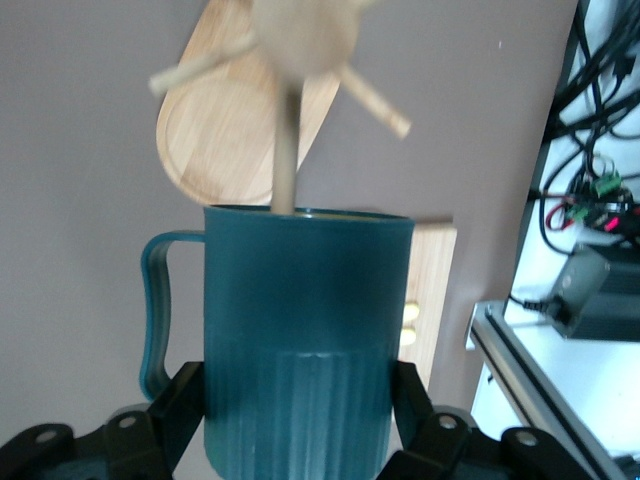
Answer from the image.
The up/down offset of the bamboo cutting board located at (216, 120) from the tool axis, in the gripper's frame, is 159 millimeters up.
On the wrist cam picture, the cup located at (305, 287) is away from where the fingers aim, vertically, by 55 millimeters up.
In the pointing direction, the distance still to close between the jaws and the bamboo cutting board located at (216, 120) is 209 millimeters.
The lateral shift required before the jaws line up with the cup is 5 millimeters right.
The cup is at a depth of 109 millimeters.
